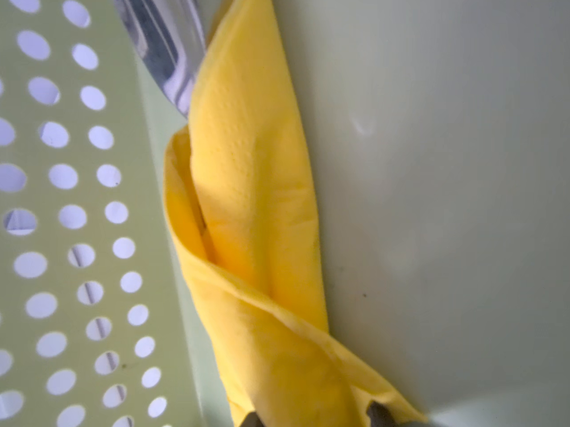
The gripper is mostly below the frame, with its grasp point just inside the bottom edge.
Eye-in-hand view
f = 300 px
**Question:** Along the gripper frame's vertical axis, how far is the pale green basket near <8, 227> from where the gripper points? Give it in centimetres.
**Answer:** up: 4.7 cm

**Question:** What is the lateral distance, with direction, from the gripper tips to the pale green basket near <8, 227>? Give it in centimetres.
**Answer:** left: 10.9 cm

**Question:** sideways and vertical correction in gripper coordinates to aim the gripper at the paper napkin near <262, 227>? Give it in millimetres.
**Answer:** left: 13 mm, up: 57 mm

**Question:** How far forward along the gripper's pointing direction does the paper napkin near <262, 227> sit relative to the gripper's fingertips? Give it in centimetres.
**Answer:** ~1.3 cm

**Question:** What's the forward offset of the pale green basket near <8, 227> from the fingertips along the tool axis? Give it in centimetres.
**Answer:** ~4.0 cm

